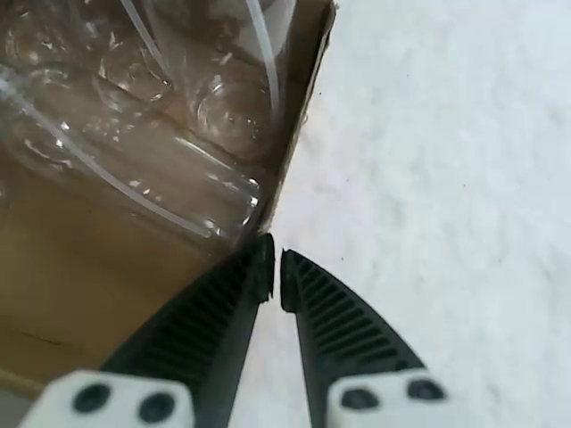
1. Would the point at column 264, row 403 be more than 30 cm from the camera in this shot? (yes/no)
No.
